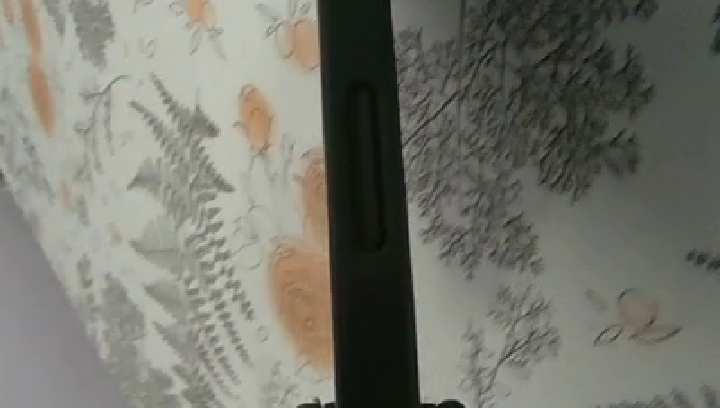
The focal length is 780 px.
Distance from camera to the spot at pixel (711, 221) minus distance to the phone @ (363, 92): what is it, in meters? roughly 0.035 m
Calculate the distance from the spot at pixel (711, 221) to the phone @ (363, 92). I need it in meters. roughly 0.066 m
How long would a straight line from the spot at pixel (65, 103) to the spot at pixel (473, 88) be, in meters? roughly 0.270 m
Guess how far the spot at pixel (439, 51) is from the lens. I need it in meters. roughly 0.157 m
